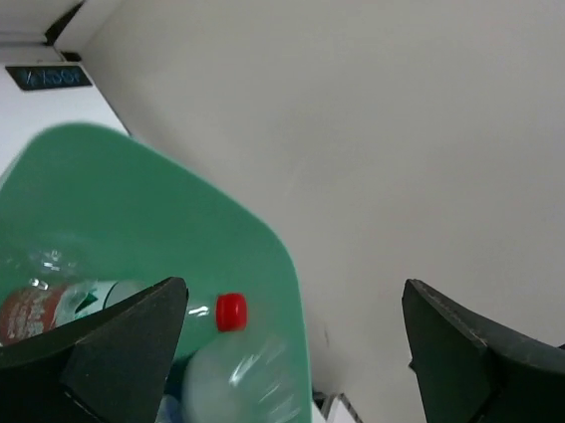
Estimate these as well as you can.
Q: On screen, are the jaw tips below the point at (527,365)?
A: Nope.
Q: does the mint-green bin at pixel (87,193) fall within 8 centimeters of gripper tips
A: Nope
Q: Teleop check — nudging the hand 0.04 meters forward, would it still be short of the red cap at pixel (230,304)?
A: Yep
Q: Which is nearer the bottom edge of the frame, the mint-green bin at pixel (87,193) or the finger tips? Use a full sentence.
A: The finger tips are closer to the bottom edge than the mint-green bin at pixel (87,193).
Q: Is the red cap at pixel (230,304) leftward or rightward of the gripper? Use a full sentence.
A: In the photo, the red cap at pixel (230,304) is found to the left of the gripper.
